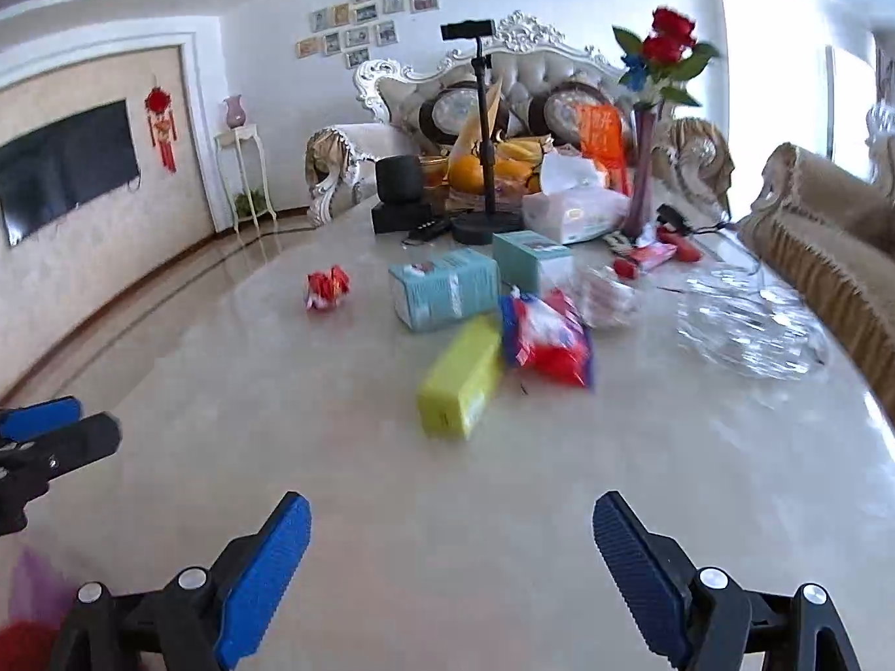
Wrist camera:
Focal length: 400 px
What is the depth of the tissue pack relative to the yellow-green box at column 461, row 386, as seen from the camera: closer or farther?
Farther

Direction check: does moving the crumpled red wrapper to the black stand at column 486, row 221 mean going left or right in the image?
Right

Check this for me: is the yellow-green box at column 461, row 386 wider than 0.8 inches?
Yes

